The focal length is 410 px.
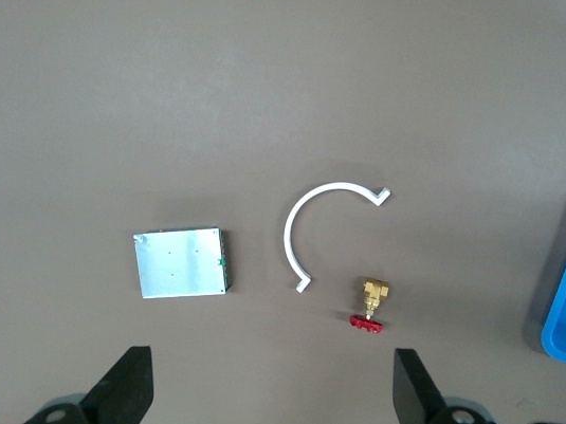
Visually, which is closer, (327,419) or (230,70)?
(230,70)

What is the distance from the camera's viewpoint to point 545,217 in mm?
578

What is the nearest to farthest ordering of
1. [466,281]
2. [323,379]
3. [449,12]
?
[449,12] → [466,281] → [323,379]

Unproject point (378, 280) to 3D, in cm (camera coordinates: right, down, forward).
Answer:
(14.5, 10.4, 61.7)

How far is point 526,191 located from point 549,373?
284 millimetres

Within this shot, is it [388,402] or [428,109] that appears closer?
[428,109]

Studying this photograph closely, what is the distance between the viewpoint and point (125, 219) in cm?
65.1

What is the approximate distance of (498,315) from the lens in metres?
0.603

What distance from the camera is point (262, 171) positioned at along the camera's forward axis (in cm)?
61.8

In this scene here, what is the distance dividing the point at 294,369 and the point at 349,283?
166 mm

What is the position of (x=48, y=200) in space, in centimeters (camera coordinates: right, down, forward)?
(-37.2, -1.8, 66.1)

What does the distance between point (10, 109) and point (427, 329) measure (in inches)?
28.76

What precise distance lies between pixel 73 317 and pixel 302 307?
0.377 m

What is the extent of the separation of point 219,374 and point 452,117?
0.535 meters

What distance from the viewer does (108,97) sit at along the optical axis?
0.631m

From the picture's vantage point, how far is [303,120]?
0.602m

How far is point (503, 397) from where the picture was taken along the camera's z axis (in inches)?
24.29

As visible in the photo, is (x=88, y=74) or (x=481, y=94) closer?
(x=481, y=94)

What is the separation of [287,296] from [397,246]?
18.5 centimetres

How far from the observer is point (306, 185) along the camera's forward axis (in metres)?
0.613

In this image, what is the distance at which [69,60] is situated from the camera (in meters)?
0.630

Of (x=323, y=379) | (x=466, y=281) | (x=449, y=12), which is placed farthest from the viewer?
(x=323, y=379)

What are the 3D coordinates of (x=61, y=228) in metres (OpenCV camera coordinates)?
(-0.353, 0.027, 0.664)
